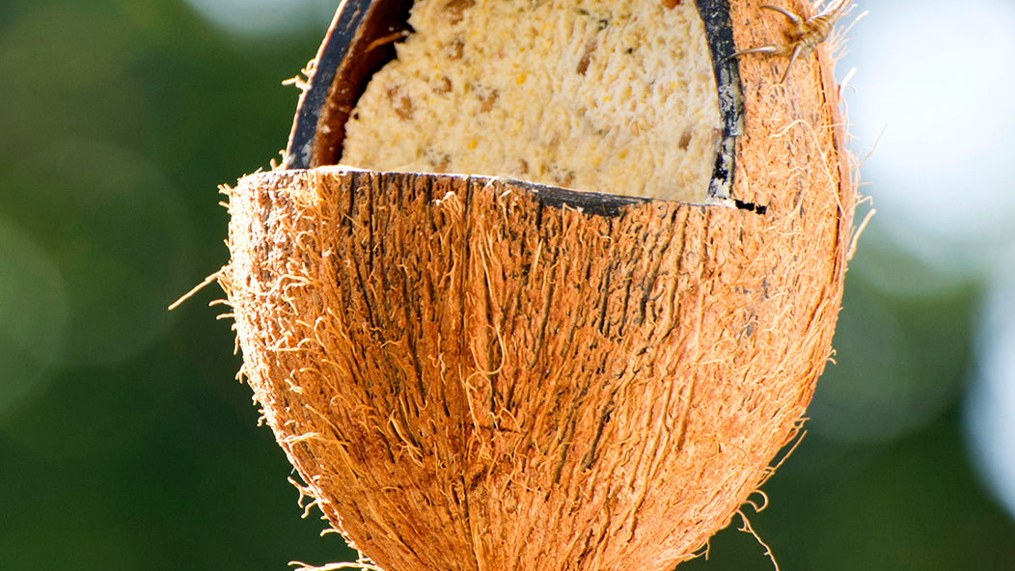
Range to the spot at (448,77)?
About 36.3 cm
Which is closest to the camera between the spot at (623,125) and the brown coconut husk at (552,353)?
The brown coconut husk at (552,353)
How far from the camera would you say the spot at (459,106) is?
About 36.3 cm
Depth to the spot at (406,553), please.
About 32.2 cm
